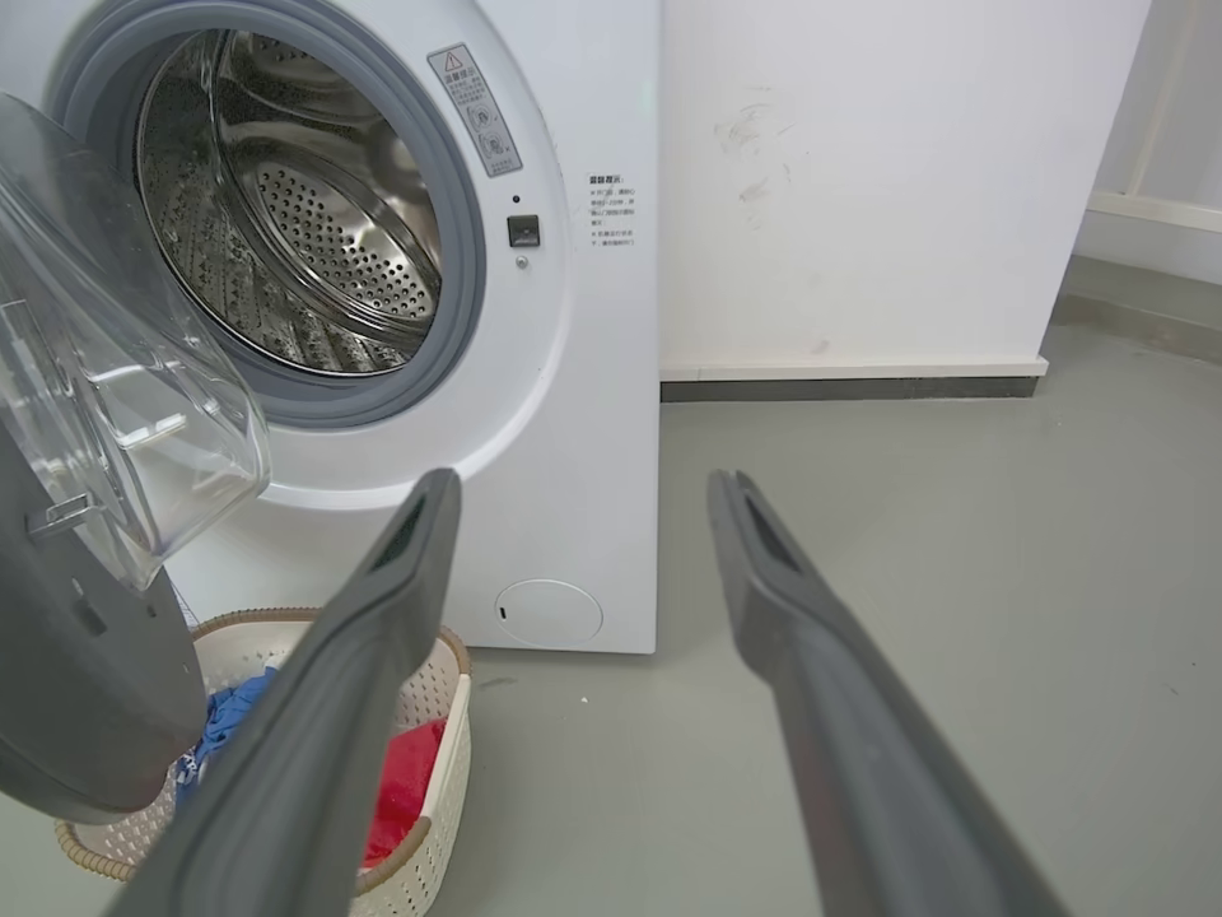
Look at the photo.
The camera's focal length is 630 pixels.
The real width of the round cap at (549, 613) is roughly 11 cm.
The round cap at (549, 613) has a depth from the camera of 66 cm.
